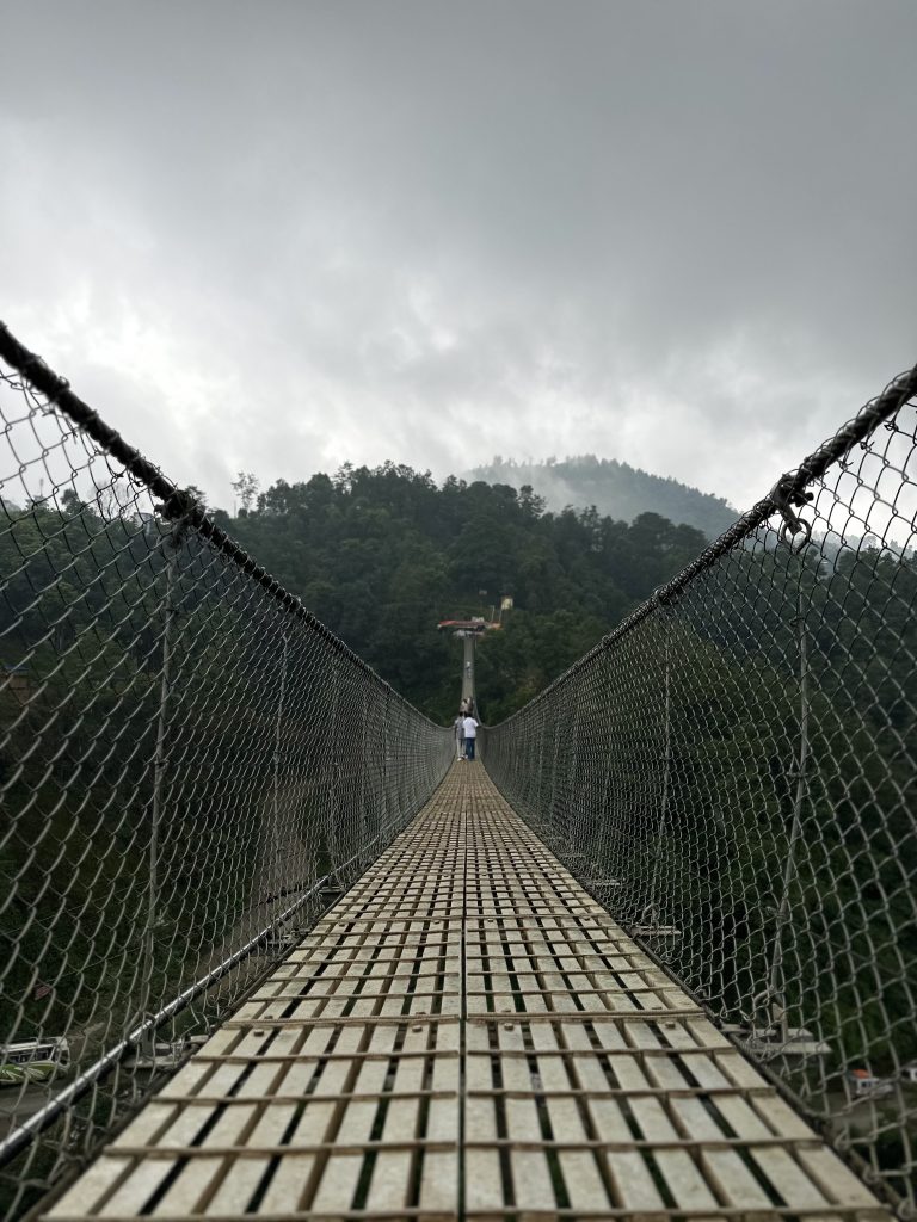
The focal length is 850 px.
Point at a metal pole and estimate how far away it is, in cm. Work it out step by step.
Pixel: (158, 788)
Endpoints: (147, 1037), (172, 531)
Apparent span = sqrt((172 - 147)**2 + (1037 - 531)**2) = 507 px
Actual span ~ 120.0 cm
Distance = focal length * actual span / apparent span = 850 * 120.0 / 507 = 201.2 cm
